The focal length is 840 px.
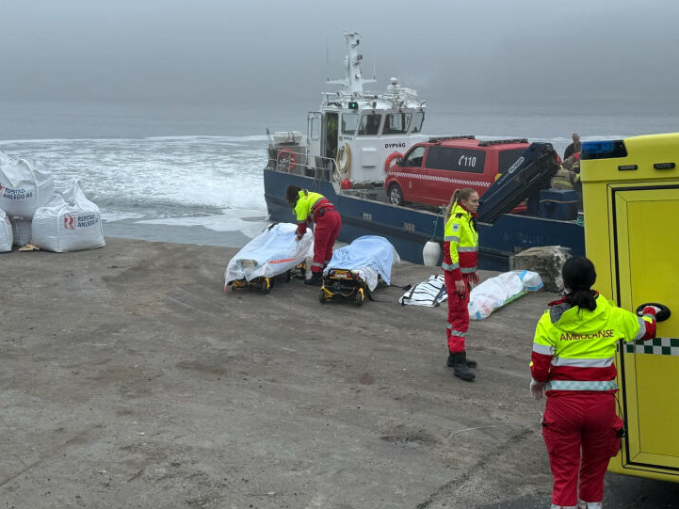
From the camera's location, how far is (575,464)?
13.4ft

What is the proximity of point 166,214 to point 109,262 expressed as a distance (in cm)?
1864

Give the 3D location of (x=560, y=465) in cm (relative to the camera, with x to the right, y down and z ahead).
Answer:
(104, 99, 405)

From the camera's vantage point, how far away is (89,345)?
26.1 ft

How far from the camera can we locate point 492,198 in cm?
1391

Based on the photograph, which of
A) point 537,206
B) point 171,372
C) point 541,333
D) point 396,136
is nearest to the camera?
point 541,333

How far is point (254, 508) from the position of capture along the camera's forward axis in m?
4.72

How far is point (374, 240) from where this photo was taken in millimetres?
10894

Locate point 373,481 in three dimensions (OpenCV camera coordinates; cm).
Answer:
(20, 136, 512)

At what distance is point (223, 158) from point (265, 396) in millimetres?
43931

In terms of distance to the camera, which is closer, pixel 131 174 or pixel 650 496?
pixel 650 496

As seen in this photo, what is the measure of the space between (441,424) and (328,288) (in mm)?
3797

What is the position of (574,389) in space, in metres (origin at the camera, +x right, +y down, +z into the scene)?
(1.09, 0.63, 4.00)

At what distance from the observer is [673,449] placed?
14.5 feet

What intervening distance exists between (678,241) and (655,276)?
0.21 metres

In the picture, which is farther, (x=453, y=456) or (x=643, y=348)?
(x=453, y=456)

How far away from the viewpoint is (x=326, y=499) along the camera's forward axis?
4861 mm

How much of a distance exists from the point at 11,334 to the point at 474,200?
4.72 metres

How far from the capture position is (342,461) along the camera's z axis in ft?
17.7

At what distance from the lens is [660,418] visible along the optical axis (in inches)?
174

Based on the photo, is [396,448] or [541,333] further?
[396,448]

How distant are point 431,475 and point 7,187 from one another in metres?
8.98

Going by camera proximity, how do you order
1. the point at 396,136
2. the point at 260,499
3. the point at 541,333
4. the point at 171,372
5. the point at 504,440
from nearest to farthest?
the point at 541,333, the point at 260,499, the point at 504,440, the point at 171,372, the point at 396,136
